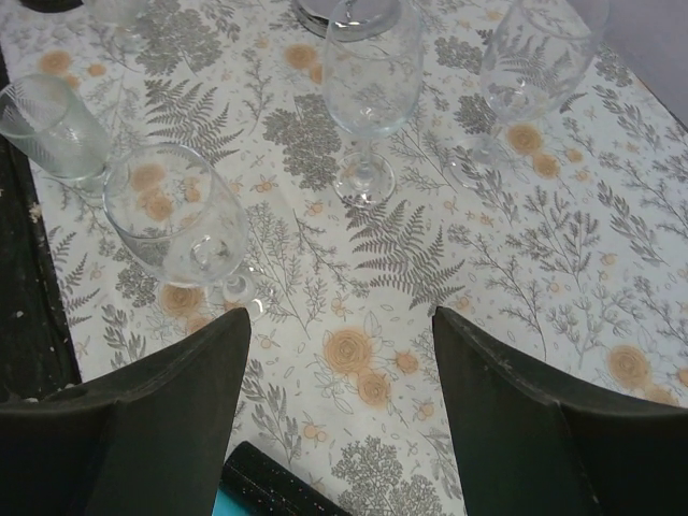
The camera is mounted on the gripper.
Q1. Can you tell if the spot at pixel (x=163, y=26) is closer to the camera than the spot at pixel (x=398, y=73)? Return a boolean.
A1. false

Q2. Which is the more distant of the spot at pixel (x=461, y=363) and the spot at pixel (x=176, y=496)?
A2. the spot at pixel (x=461, y=363)

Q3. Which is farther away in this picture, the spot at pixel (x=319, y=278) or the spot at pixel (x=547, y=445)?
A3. the spot at pixel (x=319, y=278)

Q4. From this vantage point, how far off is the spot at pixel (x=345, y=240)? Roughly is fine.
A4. about 44 cm

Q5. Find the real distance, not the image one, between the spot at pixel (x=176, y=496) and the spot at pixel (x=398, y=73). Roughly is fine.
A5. about 27 cm

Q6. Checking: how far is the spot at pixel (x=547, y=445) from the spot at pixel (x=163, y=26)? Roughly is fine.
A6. about 64 cm

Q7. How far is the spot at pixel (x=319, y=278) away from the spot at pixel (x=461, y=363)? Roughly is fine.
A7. about 31 cm

